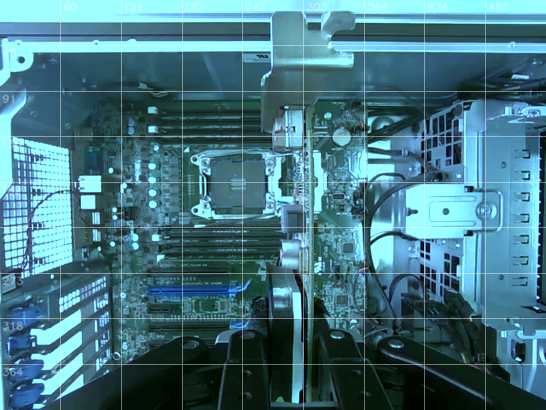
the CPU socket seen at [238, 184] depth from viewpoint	36.3 cm
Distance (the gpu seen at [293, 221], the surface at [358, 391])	7.1 cm
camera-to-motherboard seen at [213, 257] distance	36.6 cm
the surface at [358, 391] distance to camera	7.5 cm
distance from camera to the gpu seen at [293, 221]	13.6 cm
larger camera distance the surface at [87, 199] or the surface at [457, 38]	the surface at [87, 199]
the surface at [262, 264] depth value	36.8 cm
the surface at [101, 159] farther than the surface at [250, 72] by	8.0 cm
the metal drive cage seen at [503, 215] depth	29.2 cm
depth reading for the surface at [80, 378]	30.5 cm
